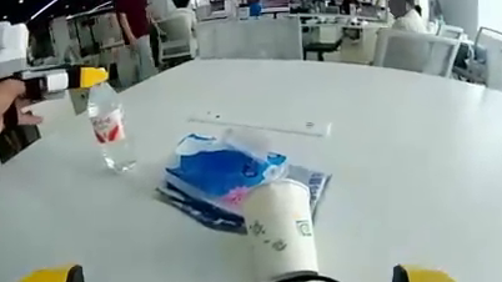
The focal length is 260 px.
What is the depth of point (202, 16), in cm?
359.5
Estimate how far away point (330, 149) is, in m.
0.42
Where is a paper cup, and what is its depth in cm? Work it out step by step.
Position in the image: (277, 215)
Edge pixels: (249, 237), (312, 224)
Span in the image = sqrt((312 - 249)**2 + (237 - 224)**2) = 64 px
Real span ~ 5.5 cm
Depth = focal length * real span / span in the image = 260 * 5.5 / 64 = 22.3 cm
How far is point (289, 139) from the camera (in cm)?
46.4
